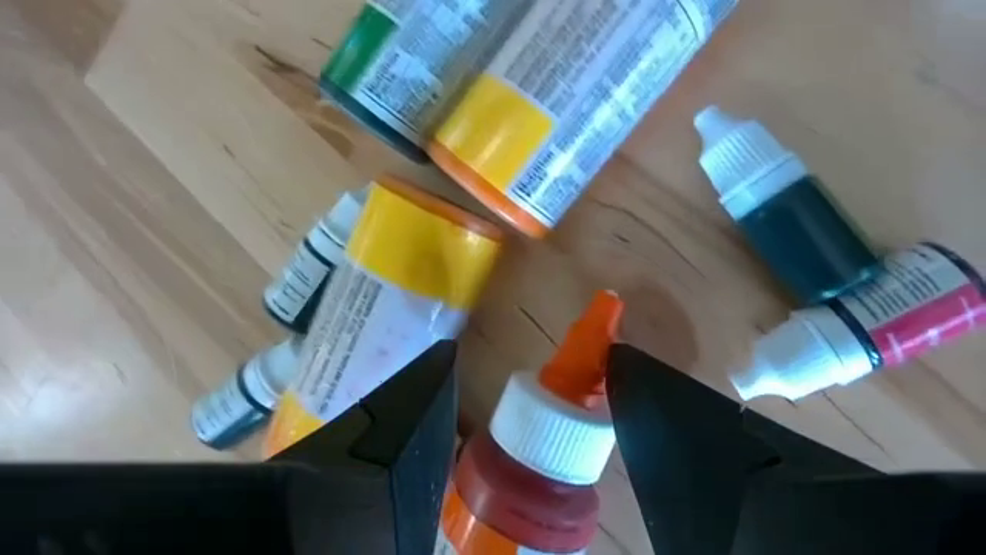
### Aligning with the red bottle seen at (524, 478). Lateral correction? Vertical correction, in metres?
Left by 0.004 m, then down by 0.016 m

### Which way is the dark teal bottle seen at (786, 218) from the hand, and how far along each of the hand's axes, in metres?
Right by 0.052 m, then up by 0.032 m, then forward by 0.009 m

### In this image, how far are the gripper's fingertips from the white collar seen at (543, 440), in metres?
Approximately 0.016 m

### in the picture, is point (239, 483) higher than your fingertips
No

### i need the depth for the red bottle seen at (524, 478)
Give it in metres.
Approximately 0.100 m

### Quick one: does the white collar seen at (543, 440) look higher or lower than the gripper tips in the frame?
Lower

